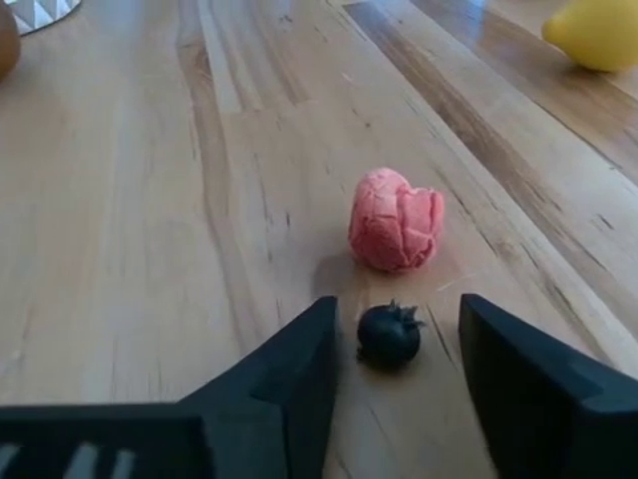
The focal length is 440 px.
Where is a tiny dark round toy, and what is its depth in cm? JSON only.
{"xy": [388, 334], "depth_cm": 10.3}
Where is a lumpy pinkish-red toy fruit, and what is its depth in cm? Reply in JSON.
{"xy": [395, 218], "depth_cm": 11.4}
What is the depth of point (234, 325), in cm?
11.8
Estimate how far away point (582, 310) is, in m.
0.12
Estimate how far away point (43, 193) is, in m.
0.16
